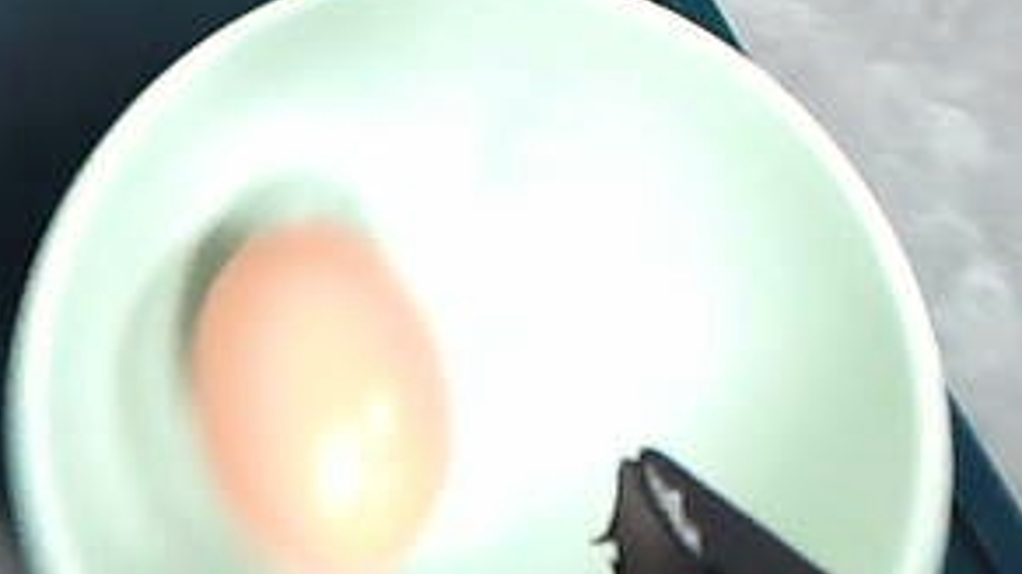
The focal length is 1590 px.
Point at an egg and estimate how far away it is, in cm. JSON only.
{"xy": [313, 369], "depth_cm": 28.2}
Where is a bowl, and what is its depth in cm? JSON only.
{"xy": [642, 250], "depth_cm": 28.2}
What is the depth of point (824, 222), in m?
0.258
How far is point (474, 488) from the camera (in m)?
0.292
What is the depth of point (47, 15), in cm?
30.7
